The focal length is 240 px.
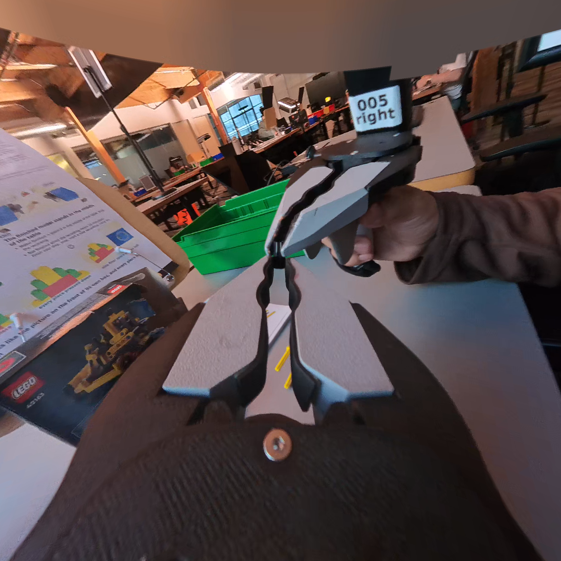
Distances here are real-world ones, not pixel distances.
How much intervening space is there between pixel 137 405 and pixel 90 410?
271mm

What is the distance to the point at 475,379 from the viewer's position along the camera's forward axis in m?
0.18

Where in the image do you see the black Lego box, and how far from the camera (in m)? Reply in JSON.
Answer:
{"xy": [91, 349], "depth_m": 0.247}

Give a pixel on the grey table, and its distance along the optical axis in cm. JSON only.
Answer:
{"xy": [440, 334], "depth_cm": 22.1}

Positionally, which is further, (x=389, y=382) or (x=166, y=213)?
(x=166, y=213)

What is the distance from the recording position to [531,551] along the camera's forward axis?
0.04 m

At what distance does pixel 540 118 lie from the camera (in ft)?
8.08

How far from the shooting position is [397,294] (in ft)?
0.92

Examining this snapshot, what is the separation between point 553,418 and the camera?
14.8 cm

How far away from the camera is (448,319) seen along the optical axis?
0.23 meters

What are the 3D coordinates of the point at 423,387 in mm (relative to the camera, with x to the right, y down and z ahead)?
(40, 29, 65)

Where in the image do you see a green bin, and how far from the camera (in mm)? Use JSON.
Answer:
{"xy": [230, 230], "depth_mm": 437}

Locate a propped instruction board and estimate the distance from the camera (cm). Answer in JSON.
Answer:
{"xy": [60, 227], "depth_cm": 34.1}

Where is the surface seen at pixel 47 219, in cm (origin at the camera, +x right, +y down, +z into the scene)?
(-33.3, -8.6, 33.6)

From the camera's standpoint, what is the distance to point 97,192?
1.302ft

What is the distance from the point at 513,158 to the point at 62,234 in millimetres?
1086

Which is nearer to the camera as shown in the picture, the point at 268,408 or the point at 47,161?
the point at 268,408

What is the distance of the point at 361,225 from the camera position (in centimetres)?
21.0

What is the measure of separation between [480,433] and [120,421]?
208 millimetres

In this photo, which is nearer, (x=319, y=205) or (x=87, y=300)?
(x=319, y=205)
